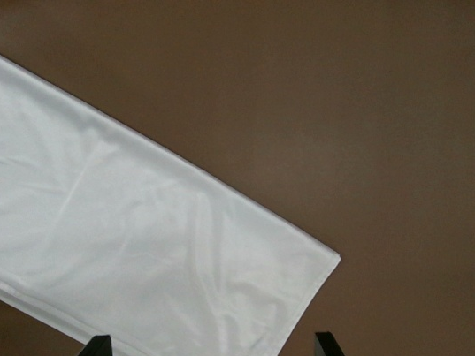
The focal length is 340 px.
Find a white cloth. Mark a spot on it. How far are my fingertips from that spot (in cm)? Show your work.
Where the fingertips would meet: at (214, 337), depth ≈ 16.4 cm
White cloth: at (85, 224), depth ≈ 57.2 cm
Forward = object depth - fingertip depth = 57.2 - 16.4 = 40.8 cm
Right of the fingertips ≈ -24.4 cm
Down from the fingertips ≈ -4.1 cm
Distance = √(forward² + right² + down²) = √(40.8² + (-24.4)² + (-4.1)²) = 47.7 cm
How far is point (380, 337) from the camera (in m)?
0.613
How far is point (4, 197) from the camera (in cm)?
56.2
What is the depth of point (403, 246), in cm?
60.7
